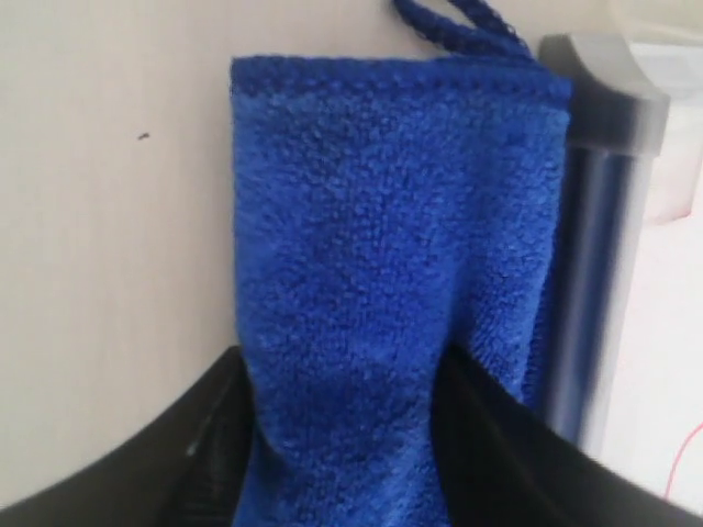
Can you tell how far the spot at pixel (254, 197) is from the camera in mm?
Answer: Around 96 mm.
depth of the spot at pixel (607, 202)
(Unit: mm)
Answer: The depth is 135 mm.
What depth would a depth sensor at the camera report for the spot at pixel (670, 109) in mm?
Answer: Close to 139 mm.
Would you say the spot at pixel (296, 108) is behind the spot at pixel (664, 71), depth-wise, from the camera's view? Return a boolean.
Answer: False
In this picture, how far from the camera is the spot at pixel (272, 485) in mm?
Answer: About 107 mm.
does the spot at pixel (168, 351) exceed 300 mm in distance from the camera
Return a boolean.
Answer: False
